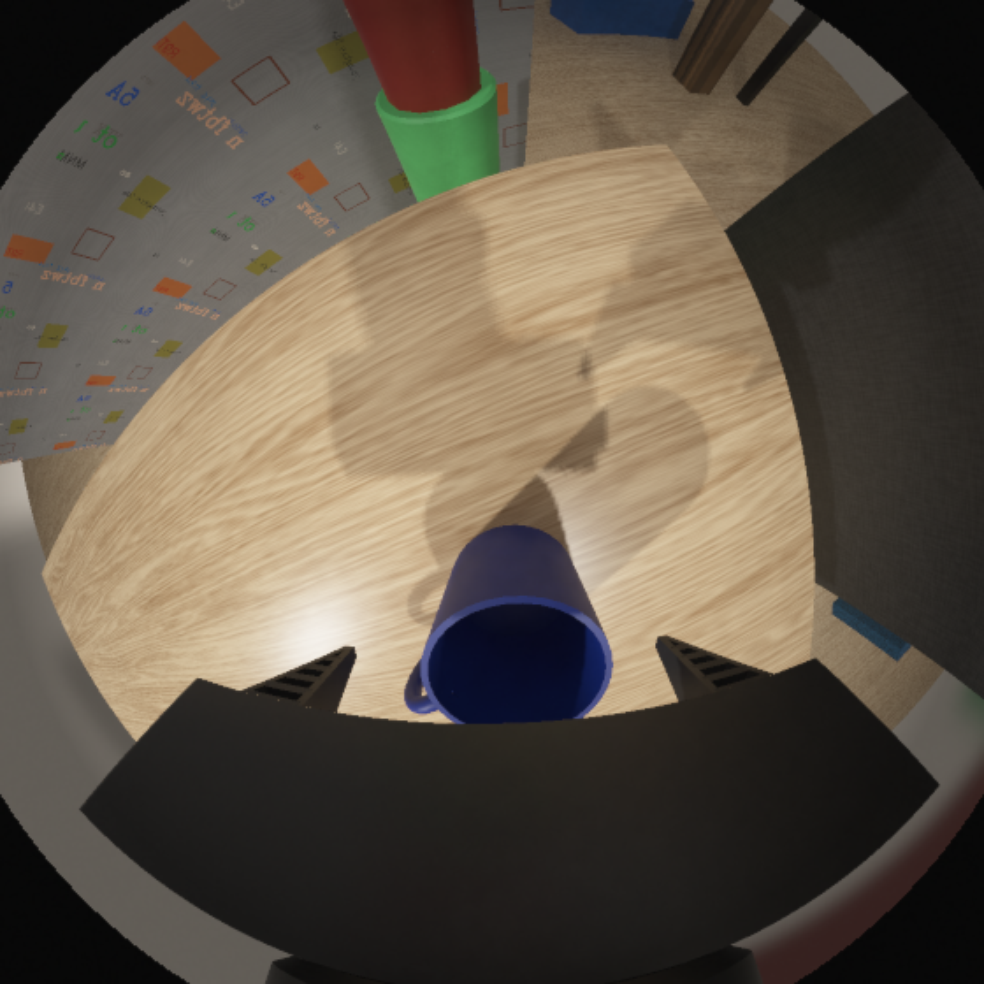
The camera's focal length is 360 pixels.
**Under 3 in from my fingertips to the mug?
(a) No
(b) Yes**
(a) No

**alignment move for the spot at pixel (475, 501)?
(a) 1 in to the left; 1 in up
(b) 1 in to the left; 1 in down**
(a) 1 in to the left; 1 in up

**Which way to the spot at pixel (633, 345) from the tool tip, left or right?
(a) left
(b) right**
(b) right

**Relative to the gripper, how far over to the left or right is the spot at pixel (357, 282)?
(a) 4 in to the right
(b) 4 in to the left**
(b) 4 in to the left

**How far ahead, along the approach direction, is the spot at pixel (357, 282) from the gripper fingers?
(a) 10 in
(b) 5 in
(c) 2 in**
(b) 5 in

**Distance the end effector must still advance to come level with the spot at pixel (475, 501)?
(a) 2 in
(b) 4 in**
(b) 4 in

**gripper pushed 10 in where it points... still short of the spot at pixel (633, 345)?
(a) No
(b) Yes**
(a) No

